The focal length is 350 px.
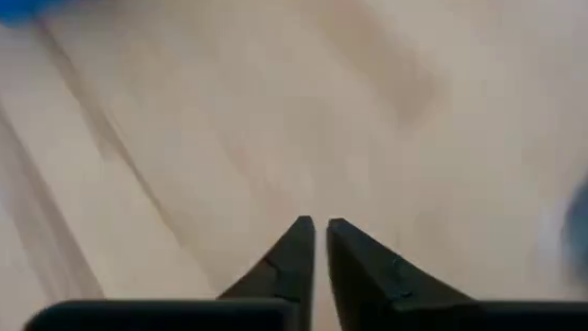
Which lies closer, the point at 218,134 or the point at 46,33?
the point at 218,134

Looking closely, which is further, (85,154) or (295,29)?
(295,29)

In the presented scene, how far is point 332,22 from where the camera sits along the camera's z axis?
24.4 centimetres

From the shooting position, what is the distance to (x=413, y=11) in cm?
25.1

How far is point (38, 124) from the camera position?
0.204m

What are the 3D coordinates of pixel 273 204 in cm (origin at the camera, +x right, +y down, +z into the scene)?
(-1.2, 2.2, 19.4)

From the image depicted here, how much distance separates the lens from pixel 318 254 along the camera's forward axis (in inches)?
7.28

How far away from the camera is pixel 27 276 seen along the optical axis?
0.568 ft

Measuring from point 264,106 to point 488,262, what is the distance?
0.512ft

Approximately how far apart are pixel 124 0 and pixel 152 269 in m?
0.190

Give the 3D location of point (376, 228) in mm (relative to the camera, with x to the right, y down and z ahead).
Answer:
(45, 35, 192)

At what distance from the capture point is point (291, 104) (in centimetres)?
21.8

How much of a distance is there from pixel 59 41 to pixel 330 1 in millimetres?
189

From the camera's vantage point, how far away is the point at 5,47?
0.223m

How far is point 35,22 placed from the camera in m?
0.232

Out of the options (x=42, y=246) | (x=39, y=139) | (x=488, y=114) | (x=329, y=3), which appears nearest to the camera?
(x=42, y=246)

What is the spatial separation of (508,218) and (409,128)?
0.076 m

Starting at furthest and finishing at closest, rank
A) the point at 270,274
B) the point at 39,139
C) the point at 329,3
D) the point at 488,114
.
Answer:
the point at 329,3, the point at 488,114, the point at 39,139, the point at 270,274

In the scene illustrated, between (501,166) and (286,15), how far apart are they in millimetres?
172

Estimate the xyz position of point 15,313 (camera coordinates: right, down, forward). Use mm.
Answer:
(-140, 75, 167)

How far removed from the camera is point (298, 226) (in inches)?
3.80

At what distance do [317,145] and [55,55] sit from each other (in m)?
0.183
